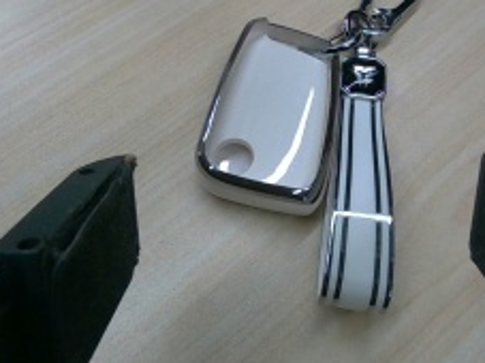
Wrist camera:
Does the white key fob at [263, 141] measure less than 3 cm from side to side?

no

